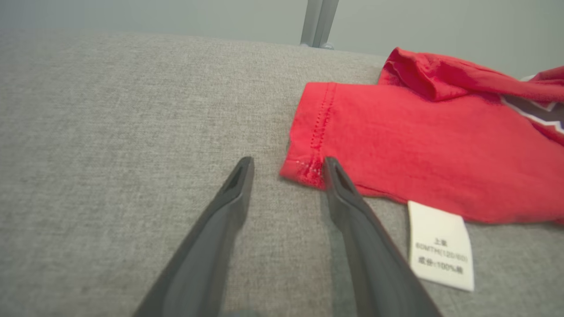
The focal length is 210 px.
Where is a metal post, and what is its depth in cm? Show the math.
Position in the image: (318, 22)
Endpoints: (304, 20), (332, 24)
Size in the image = √((332 - 304)² + (24 - 20)²) = 28 px
Real size ≈ 6.9 cm
Distance = focal length · real size / size in the image = 210 · 6.9 / 28 = 51.8 cm
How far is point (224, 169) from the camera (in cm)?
10.3
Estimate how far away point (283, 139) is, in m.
0.122
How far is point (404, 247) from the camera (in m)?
0.090
